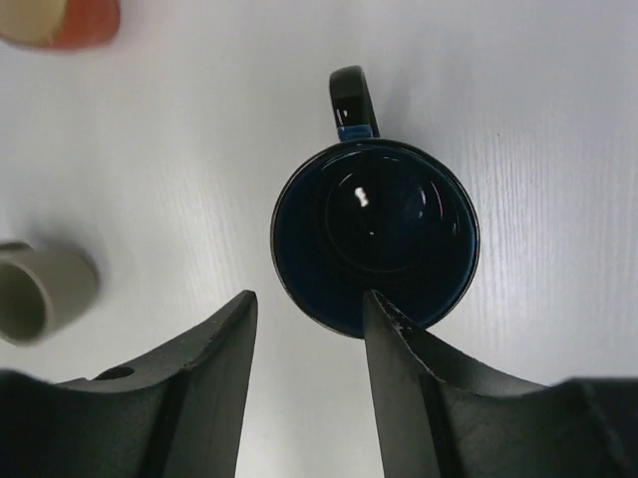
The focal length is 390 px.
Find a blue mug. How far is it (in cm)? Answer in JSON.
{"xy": [351, 219], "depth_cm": 19.3}
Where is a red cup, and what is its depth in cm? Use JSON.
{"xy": [38, 24], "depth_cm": 21.8}
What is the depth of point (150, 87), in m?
0.266
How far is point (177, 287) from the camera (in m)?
0.297
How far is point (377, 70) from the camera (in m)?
0.230
